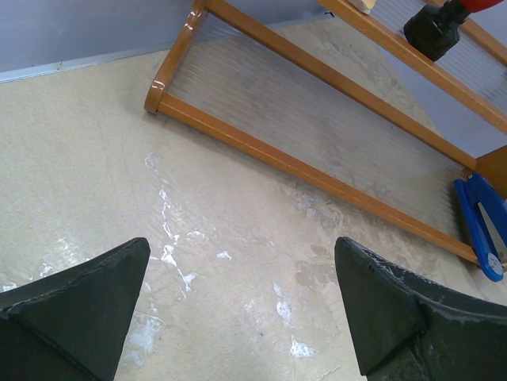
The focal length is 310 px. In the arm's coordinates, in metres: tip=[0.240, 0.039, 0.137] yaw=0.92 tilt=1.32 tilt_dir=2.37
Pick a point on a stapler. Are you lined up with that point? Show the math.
Stapler: at (483, 206)
Where the gripper would land if lowered straight down: (177, 285)
Error right in the image ≈ 0.389 m
Error up in the image ≈ 0.126 m
Image right, in the arm's axes = (cos(yaw), sin(yaw)) = (cos(0.92), sin(0.92)) = (0.606, 0.796)
Image up, in the arm's axes = (-sin(yaw), cos(yaw)) = (-0.796, 0.606)
Move = error right · image right + error up · image up = 0.389 · (0.606, 0.796) + 0.126 · (-0.796, 0.606) = (0.135, 0.386) m
Target = tip + move = (0.240, 0.039) + (0.135, 0.386) = (0.375, 0.425) m
Distance to move = √(0.135² + 0.386²) = 0.409 m
Lined up (within 0.02 m)? 0.409 ≥ 0.02, so no
